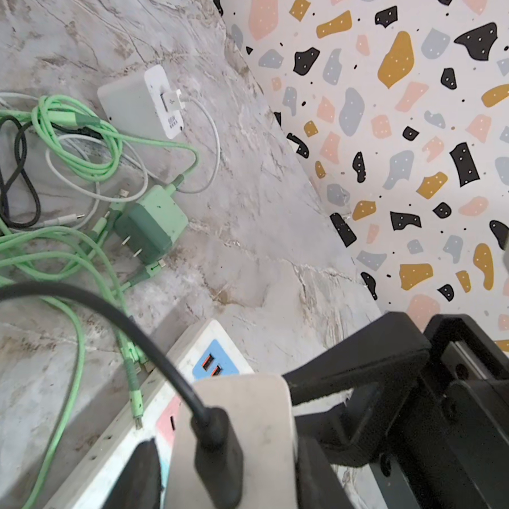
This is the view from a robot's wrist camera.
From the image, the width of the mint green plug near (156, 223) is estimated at 4.9 cm.
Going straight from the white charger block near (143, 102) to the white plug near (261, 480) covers 26.7 cm.
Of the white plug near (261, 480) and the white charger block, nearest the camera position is the white plug.
